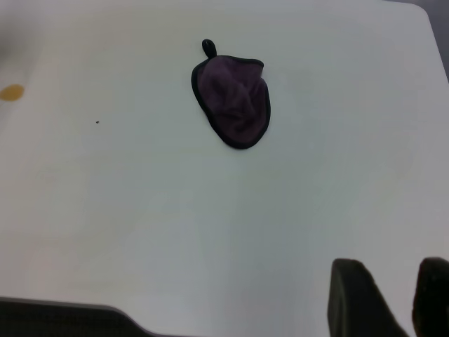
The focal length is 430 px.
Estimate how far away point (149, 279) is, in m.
0.48
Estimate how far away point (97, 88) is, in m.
0.62
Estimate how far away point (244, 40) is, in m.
0.69
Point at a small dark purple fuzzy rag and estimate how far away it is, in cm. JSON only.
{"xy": [228, 84], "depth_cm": 59.5}
